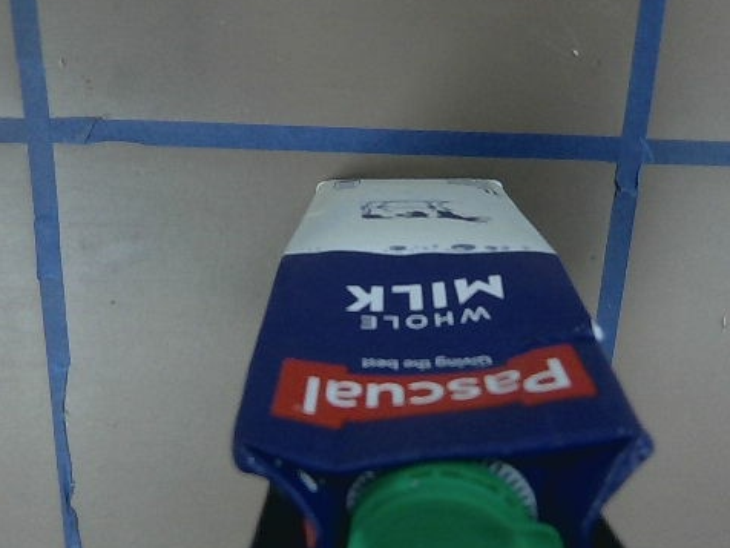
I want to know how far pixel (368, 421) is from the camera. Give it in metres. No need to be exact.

around 0.13 m

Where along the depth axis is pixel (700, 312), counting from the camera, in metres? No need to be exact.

around 0.31 m

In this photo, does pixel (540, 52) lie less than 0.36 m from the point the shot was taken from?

yes

